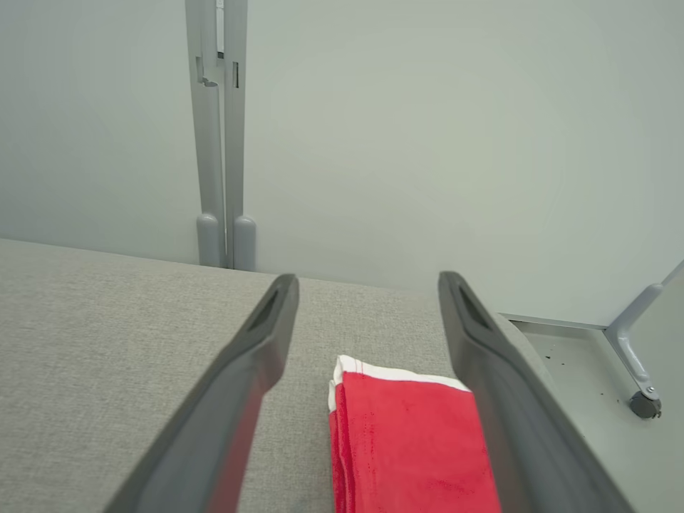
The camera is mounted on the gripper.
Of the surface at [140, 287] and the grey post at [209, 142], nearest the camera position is the surface at [140, 287].
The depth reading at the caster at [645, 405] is 30.4 inches.
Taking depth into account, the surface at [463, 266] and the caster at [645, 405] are 22.6 inches apart.
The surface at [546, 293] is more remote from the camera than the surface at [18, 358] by 19.6 inches.
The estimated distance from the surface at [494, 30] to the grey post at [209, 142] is 16.8 inches.
